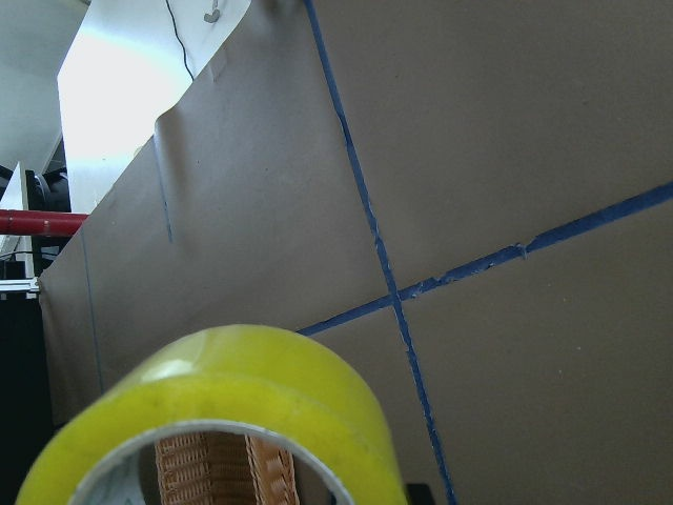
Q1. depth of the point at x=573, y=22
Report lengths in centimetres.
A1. 32.8

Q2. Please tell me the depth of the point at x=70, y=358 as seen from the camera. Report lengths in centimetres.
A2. 115.5

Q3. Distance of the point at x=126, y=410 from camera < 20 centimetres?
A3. Yes

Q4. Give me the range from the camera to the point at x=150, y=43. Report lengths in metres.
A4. 1.074

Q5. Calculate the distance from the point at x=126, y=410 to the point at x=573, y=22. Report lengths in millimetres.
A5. 356

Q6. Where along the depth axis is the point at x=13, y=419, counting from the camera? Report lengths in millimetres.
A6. 1226

